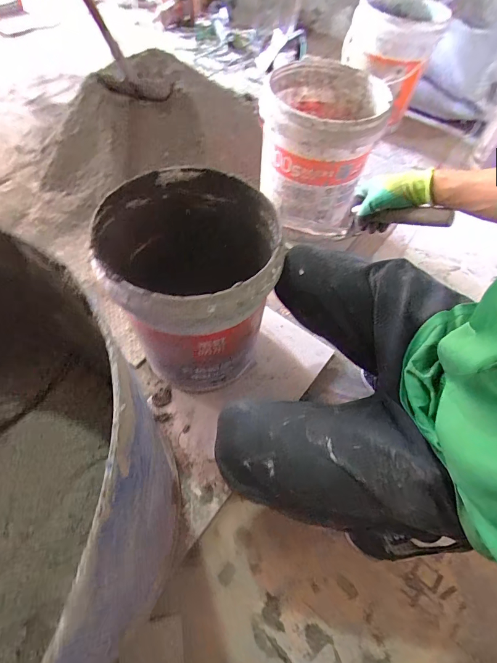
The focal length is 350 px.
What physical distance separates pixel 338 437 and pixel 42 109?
1.447 meters

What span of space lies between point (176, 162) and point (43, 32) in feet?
3.000

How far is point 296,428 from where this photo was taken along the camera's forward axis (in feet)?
1.535

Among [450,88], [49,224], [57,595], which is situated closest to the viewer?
[57,595]

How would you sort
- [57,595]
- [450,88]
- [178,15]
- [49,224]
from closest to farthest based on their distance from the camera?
[57,595] → [49,224] → [450,88] → [178,15]

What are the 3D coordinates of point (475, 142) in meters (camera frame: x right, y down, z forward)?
(0.787, -0.653, 1.223)

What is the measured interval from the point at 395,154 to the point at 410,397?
107.5cm

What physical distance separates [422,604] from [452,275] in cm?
80.4

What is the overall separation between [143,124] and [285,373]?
857 millimetres

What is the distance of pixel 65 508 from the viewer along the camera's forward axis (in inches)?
19.49

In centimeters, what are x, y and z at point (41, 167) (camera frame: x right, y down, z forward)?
(-62.9, -49.8, 107.3)

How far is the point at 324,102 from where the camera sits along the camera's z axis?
89.7cm

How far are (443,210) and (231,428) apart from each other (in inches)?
18.25

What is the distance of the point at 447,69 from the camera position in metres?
1.175

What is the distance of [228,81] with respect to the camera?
1.328 m

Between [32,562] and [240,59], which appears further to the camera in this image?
[240,59]

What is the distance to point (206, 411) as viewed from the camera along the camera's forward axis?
0.752m

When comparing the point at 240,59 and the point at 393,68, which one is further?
the point at 240,59

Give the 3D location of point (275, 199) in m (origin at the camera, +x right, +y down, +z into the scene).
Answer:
(0.075, -0.362, 0.970)

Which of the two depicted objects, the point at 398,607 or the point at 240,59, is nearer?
the point at 398,607

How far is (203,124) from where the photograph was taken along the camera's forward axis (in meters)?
1.102

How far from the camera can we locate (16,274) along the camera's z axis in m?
0.546

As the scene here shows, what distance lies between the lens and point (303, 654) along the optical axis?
0.567m
